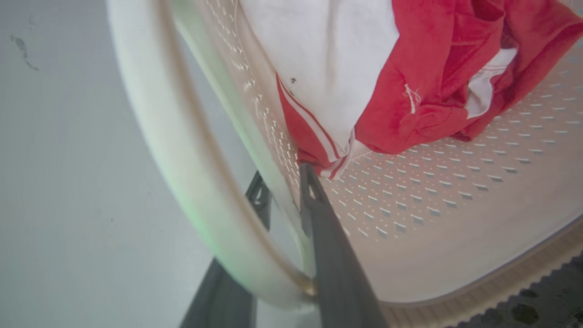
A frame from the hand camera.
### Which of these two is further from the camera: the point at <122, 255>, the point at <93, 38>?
The point at <122, 255>

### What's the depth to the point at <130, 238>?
29.7 cm

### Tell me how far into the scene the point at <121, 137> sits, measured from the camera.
26.8 cm

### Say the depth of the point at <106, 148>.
26.9 cm

